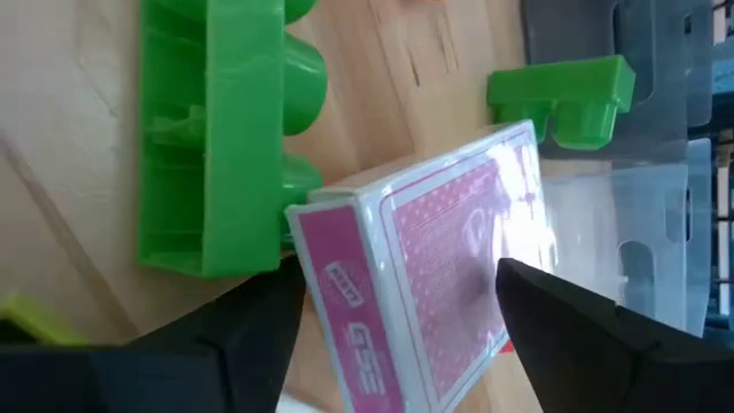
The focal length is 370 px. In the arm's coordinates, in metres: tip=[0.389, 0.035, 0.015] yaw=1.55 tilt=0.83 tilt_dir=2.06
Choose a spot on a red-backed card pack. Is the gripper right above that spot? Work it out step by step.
Red-backed card pack: at (446, 258)
Going straight down, the gripper lands at: (403, 271)
Offset right in the image ~ -0.003 m
Offset up in the image ~ 0.006 m
Image right, in the arm's axes = (cos(yaw), sin(yaw)) = (cos(1.55), sin(1.55)) = (0.021, 1.000)
Image up, in the arm's axes = (-sin(yaw), cos(yaw)) = (-1.000, 0.021)
Move = offset right * image right + offset up * image up = -0.003 * (0.021, 1.000) + 0.006 * (-1.000, 0.021) = (-0.006, -0.003) m
Goal = tip + move = (0.389, 0.035) + (-0.006, -0.003) = (0.383, 0.032) m
Length of the move = sqrt((-0.006)**2 + (-0.003)**2) = 0.007 m
Lined up (within 0.02 m)? 0.007 < 0.02, so yes
